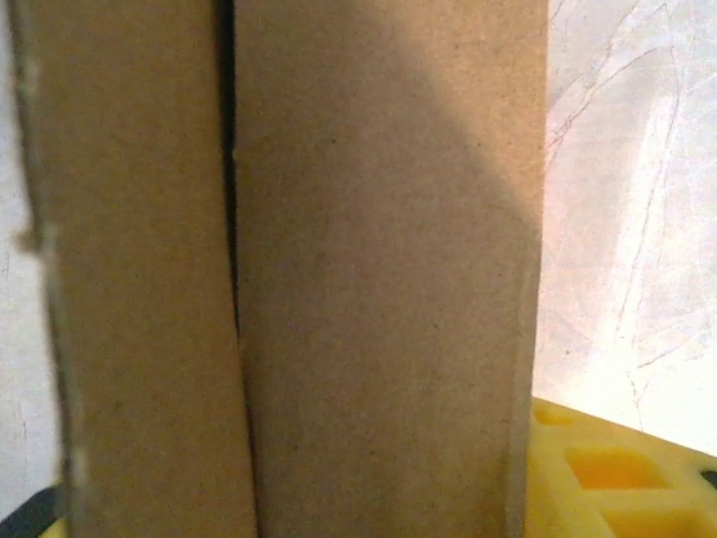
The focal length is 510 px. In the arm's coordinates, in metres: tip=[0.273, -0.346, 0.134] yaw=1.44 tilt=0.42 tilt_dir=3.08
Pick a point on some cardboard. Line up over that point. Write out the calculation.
Cardboard: at (391, 34)
Going straight down, the gripper lands at: (395, 421)
Offset right in the picture ≈ 0.001 m
Offset up in the picture ≈ 0.061 m
Picture right, in the arm's axes = (cos(yaw), sin(yaw)) = (cos(1.44), sin(1.44)) = (0.130, 0.991)
Picture up, in the arm's axes = (-sin(yaw), cos(yaw)) = (-0.991, 0.130)
Move = offset right · picture right + offset up · picture up = 0.001 · (0.130, 0.991) + 0.061 · (-0.991, 0.130) = (-0.060, 0.009) m
Goal = tip + move = (0.273, -0.346) + (-0.060, 0.009) = (0.213, -0.337) m
Length of the move = √((-0.060)² + 0.009²) = 0.061 m
Lined up to begin with (within 0.02 m)? 0.061 ≥ 0.02, so no
